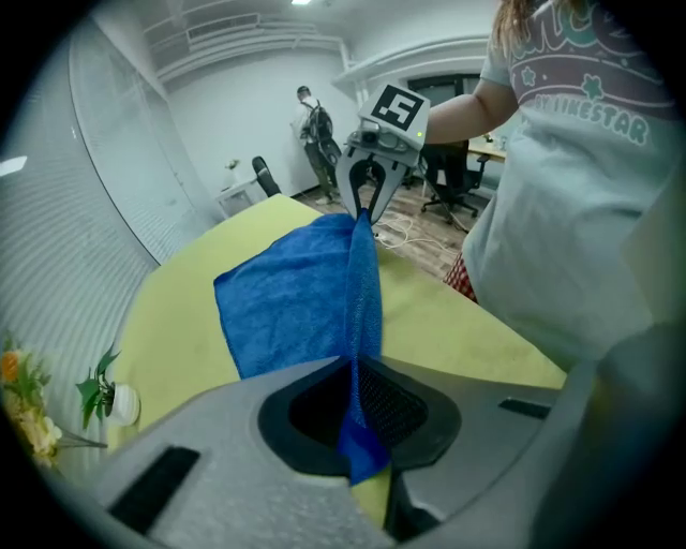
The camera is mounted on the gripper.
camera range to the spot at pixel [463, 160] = 106.6 cm
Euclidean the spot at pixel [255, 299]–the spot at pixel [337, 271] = 10.6 cm
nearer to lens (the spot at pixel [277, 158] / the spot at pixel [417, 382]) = the spot at pixel [417, 382]
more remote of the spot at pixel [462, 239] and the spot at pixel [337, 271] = the spot at pixel [462, 239]
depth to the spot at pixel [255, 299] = 18.1 cm
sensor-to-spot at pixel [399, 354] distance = 11.3 cm
